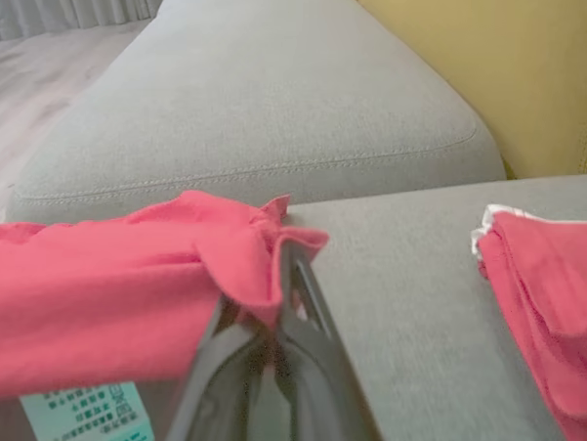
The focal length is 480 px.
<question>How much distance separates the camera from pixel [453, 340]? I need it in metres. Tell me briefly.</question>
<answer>The estimated depth of pixel [453, 340] from the camera is 0.218m.</answer>
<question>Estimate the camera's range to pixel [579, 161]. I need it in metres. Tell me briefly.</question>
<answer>From where the picture was taken, pixel [579, 161] is about 0.475m away.</answer>
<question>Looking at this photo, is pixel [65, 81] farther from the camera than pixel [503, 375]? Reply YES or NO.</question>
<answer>YES</answer>
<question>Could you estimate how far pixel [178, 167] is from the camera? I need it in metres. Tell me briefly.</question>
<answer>Pixel [178, 167] lies at roughly 0.489m from the camera.</answer>
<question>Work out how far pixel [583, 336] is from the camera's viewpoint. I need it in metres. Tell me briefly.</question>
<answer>The distance between the lens and pixel [583, 336] is 0.152m.</answer>
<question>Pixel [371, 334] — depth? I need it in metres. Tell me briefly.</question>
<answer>In this image, the depth of pixel [371, 334] is roughly 0.224m.</answer>
